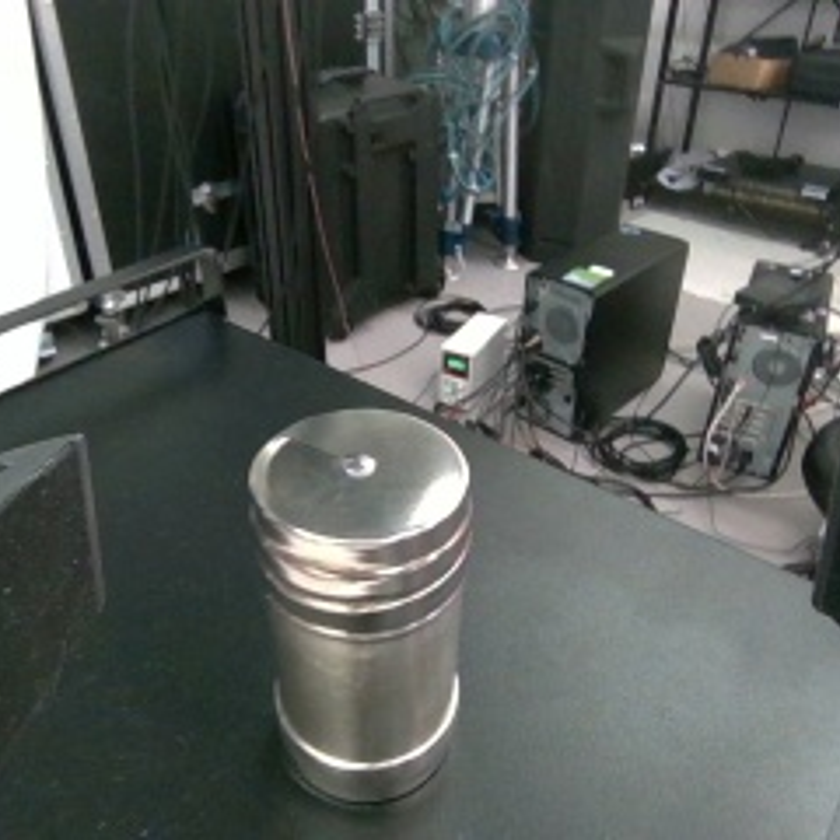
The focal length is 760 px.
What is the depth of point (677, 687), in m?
0.192
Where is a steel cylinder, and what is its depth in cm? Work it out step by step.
Pixel: (355, 593)
Opposite edges: (267, 605), (460, 605)
Span in pixels = 460 - 267 = 193 px
Physical span: about 3.6 cm
Depth = focal length * physical span / span in pixels = 760 * 3.6 / 193 = 14.2 cm
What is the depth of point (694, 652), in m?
0.201
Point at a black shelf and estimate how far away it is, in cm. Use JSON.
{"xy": [624, 614], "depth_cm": 21.2}
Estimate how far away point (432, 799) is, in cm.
16.8
